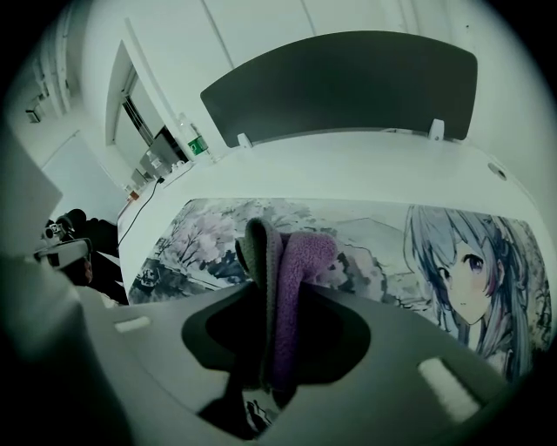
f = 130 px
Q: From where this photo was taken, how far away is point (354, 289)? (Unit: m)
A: 0.098 m.
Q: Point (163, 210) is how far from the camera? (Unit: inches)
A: 14.5 in.
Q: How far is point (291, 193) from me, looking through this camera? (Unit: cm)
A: 20.4 cm.
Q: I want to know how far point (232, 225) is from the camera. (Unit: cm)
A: 20.0 cm.
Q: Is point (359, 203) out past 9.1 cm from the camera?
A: Yes.
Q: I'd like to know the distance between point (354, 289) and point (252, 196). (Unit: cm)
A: 20.4 cm.
